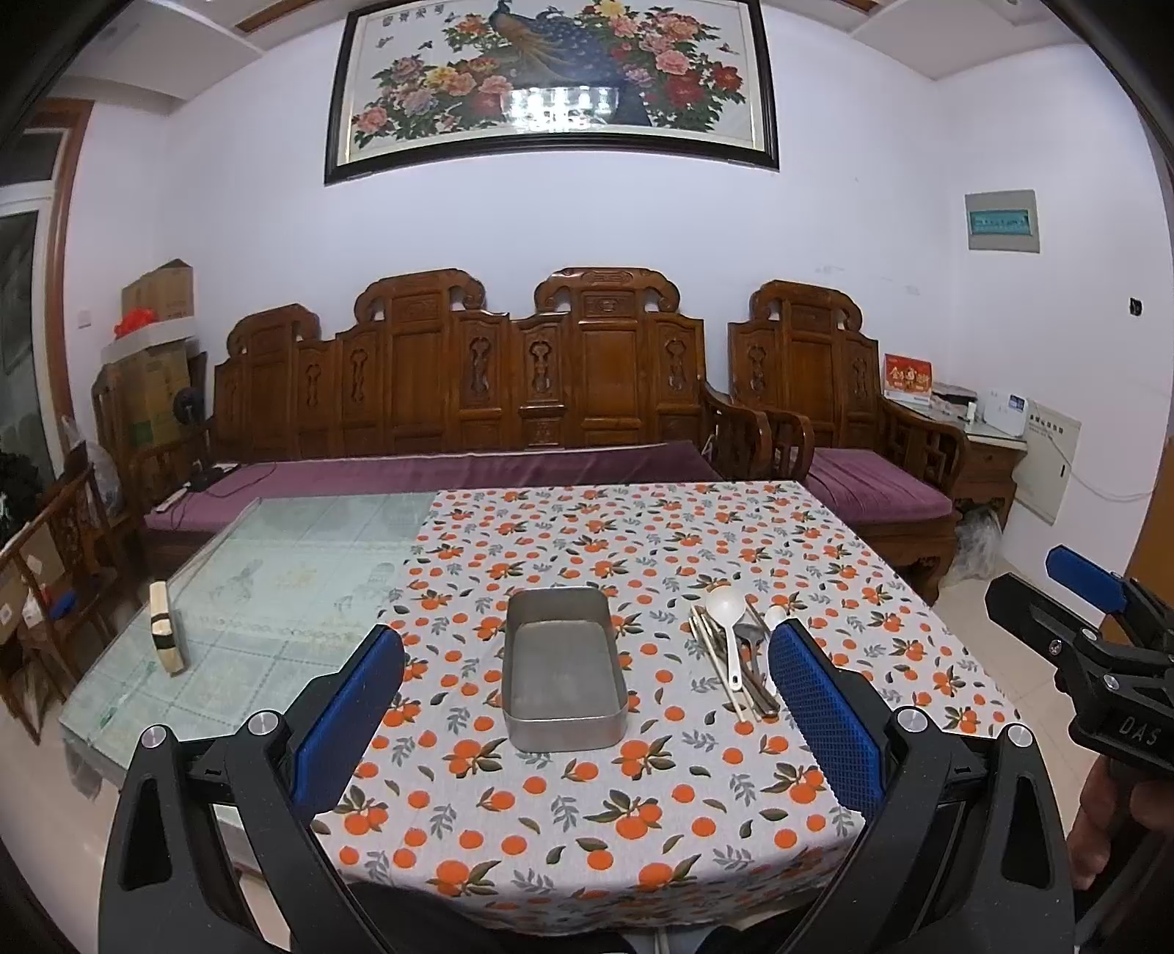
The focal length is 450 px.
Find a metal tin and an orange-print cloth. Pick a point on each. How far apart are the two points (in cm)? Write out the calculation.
Metal tin: at (564, 693), depth: about 46.3 cm
Orange-print cloth: at (703, 820), depth: about 31.6 cm
Difference across the image: about 14.5 cm
Depth difference = 46.3 - 31.6 = 14.7 cm
Straight-line distance = sqrt(difference across the image^2 + depth difference^2) = sqrt(14.5^2 + 14.7^2) = 20.6 cm
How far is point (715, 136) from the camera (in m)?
1.262
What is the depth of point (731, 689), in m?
0.459
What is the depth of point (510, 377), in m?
1.554
